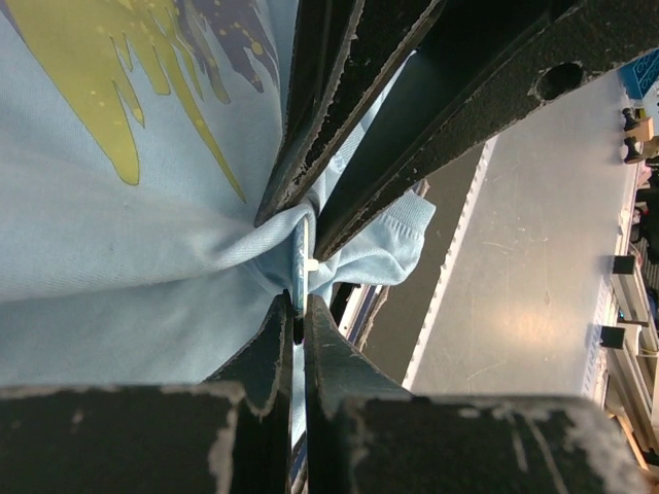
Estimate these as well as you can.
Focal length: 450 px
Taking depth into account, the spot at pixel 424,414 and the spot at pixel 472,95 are 3.3 inches apart.
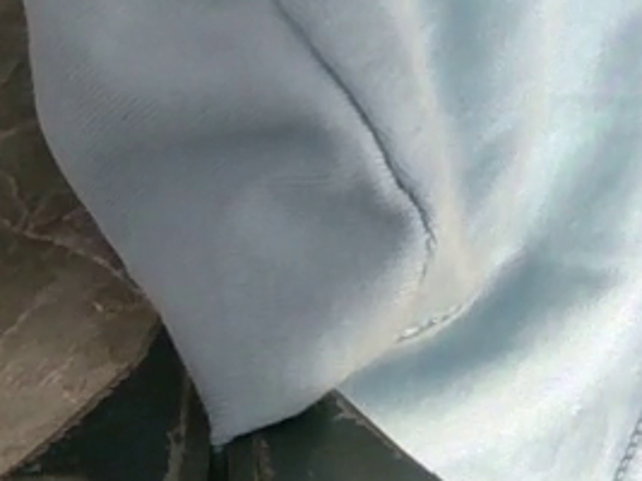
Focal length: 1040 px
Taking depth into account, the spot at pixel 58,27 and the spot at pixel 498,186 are 2.3 inches apart.
